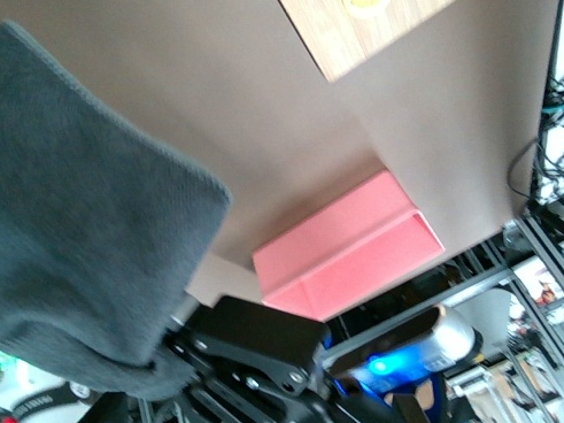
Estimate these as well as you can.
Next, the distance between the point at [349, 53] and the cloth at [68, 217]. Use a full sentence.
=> The distance from the point at [349, 53] to the cloth at [68, 217] is 16.9 inches.
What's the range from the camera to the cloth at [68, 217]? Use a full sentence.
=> Measured from the camera, the cloth at [68, 217] is 7.7 inches away.
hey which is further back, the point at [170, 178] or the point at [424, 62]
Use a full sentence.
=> Between the point at [170, 178] and the point at [424, 62], the greater distance from the camera belongs to the point at [424, 62].
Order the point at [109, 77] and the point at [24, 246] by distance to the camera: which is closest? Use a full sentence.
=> The nearer to the camera, of the point at [109, 77] and the point at [24, 246], is the point at [24, 246].
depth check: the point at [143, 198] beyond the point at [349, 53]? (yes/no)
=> no
